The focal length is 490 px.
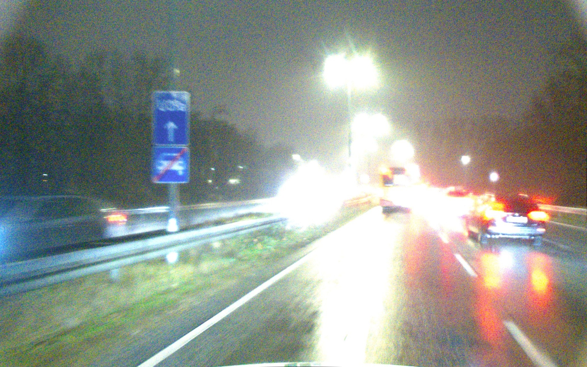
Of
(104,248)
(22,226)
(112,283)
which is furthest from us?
(22,226)

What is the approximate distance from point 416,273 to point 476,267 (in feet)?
5.60

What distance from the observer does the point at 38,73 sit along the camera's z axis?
1792 inches

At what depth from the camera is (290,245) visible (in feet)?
43.1

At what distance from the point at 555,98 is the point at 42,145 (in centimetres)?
4521

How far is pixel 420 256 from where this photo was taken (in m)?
11.5

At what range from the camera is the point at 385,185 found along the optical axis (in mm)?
35319

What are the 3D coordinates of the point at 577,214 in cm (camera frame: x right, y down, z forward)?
(1597, 187, 2824)

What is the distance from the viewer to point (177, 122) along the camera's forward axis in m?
8.57

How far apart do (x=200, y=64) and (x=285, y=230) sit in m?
7.67

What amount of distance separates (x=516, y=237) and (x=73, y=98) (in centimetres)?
4179

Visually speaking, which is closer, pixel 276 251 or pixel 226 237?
pixel 226 237

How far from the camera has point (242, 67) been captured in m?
8.53

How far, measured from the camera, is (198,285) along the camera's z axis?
7517mm

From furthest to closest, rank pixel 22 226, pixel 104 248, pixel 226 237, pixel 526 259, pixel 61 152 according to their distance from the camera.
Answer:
pixel 61 152
pixel 526 259
pixel 226 237
pixel 22 226
pixel 104 248

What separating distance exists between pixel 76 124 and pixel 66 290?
43115mm

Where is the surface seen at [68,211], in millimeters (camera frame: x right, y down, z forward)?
(-4664, 600, 10010)

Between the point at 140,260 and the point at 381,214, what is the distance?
2963 centimetres

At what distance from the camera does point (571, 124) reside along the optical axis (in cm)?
4937

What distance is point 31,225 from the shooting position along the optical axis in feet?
29.0

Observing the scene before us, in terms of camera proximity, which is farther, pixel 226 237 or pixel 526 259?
pixel 526 259

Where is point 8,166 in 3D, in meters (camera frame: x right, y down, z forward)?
(-23.19, -1.04, 39.49)

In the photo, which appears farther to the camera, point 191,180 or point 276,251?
point 276,251
